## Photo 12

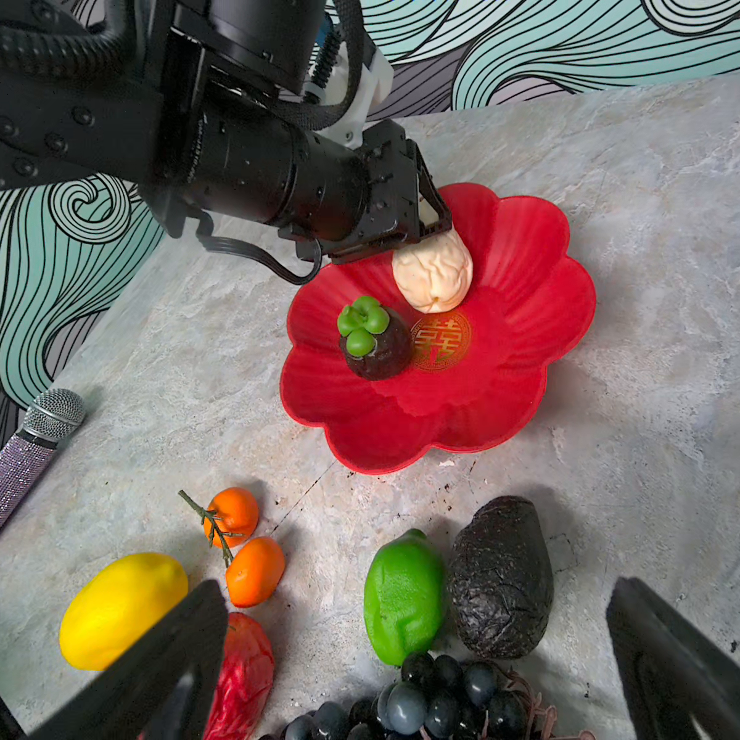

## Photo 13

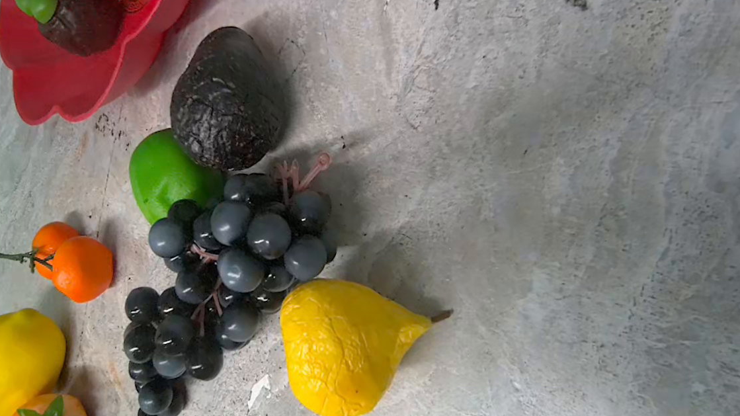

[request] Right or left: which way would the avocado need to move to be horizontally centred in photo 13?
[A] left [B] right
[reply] [B]
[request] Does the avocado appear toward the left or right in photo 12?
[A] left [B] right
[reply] [B]
